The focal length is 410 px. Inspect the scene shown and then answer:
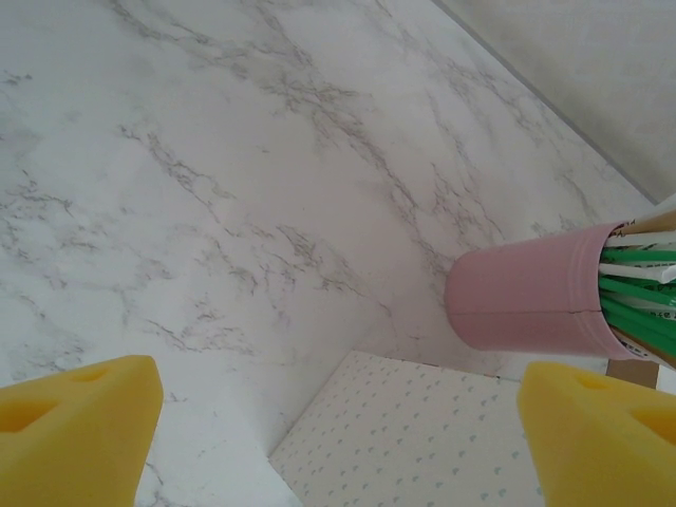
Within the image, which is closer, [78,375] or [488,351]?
[78,375]

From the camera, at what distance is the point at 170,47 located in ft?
1.09

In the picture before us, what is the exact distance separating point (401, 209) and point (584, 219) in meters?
0.28

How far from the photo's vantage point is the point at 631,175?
1.948 ft

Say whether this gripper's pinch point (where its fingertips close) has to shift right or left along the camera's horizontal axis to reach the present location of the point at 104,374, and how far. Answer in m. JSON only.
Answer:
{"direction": "left", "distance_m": 0.047}

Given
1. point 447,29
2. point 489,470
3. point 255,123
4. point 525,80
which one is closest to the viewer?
point 489,470

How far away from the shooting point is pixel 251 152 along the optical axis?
1.144 ft

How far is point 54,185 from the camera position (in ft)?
0.93

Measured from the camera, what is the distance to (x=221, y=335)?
12.46 inches

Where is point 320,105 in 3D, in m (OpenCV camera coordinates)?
(-0.014, -0.138, 0.385)

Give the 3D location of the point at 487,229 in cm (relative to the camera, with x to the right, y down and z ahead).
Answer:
(16.7, -2.5, 45.3)

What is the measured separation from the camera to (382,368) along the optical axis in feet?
0.98

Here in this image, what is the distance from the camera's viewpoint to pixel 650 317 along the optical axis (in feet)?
0.82

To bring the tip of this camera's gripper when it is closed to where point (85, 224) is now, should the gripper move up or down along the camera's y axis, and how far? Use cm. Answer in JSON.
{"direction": "up", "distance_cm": 5.0}

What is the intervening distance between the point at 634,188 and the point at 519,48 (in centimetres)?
27.4

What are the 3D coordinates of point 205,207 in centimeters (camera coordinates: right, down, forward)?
(-10.3, -3.6, 32.5)

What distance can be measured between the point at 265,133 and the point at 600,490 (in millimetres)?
339

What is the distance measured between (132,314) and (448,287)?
0.28 meters

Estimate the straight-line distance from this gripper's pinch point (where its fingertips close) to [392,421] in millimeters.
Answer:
173

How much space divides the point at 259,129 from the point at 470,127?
247 millimetres

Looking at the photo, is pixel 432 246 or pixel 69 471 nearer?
pixel 69 471

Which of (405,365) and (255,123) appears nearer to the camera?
(405,365)

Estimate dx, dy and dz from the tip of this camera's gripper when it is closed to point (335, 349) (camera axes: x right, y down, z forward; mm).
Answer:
(-2, 53, 260)

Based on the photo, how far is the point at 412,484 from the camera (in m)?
0.20

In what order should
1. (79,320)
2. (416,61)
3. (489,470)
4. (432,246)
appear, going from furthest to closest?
(416,61) > (432,246) > (79,320) > (489,470)

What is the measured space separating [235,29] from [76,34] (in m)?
0.12

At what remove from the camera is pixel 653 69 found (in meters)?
0.47
